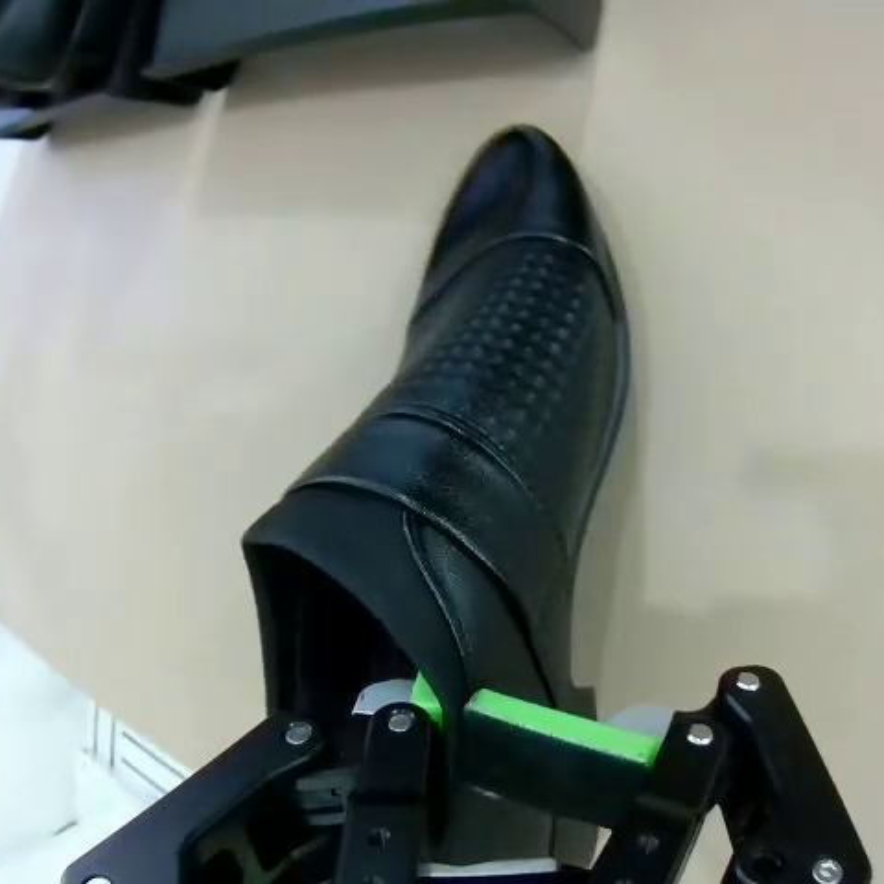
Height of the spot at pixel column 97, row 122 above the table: 0.0 centimetres
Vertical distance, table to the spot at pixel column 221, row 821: 17.0 centimetres
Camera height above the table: 23.2 centimetres
